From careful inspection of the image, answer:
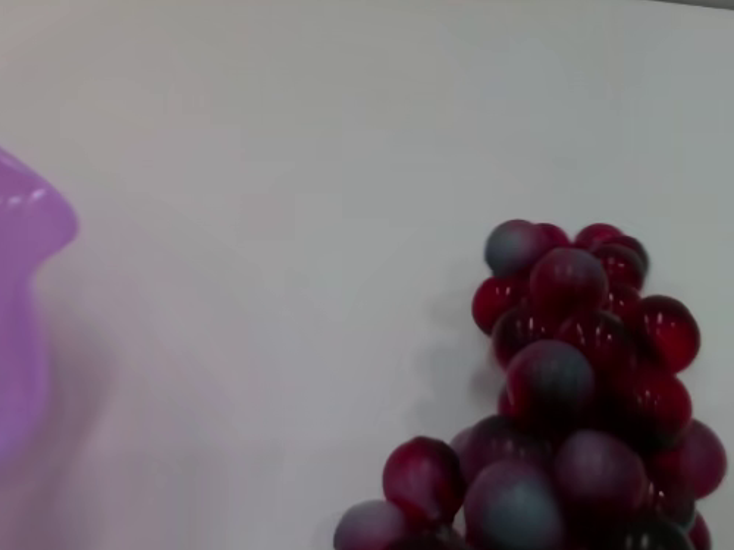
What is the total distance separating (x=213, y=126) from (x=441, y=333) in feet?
0.520

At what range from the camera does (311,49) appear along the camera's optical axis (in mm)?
447

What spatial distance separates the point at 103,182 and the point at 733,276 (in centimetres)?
22.9

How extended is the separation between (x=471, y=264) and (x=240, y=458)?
4.39 inches

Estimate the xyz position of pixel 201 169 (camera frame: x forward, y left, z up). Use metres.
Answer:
(0.348, 0.065, 0.042)

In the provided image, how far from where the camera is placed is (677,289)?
296 mm

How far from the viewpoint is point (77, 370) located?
256 mm

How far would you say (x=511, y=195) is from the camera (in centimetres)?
34.0

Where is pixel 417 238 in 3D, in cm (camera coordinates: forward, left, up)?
(31.5, -1.8, 1.3)

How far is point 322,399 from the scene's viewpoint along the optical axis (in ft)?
0.816

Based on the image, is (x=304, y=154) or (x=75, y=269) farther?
(x=304, y=154)

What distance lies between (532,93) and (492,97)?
0.066 ft

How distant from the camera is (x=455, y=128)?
1.261ft

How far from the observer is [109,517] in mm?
216

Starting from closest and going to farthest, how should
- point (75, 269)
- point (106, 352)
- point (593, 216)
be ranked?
point (106, 352) < point (75, 269) < point (593, 216)

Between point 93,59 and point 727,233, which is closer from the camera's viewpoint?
point 727,233

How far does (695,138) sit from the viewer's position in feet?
1.252
